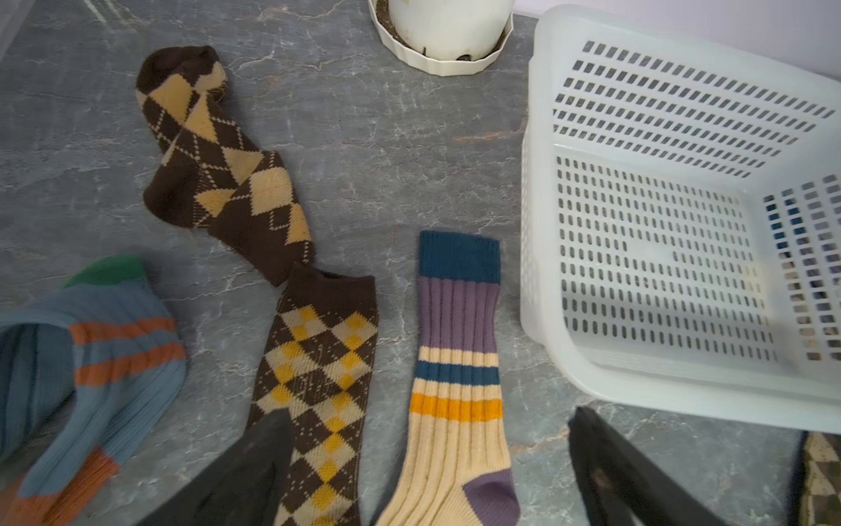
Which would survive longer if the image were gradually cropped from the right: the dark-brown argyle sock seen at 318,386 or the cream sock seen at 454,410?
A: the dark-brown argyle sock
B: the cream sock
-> A: the dark-brown argyle sock
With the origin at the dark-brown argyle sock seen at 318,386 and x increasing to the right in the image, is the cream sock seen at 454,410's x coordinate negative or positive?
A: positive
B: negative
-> A: positive
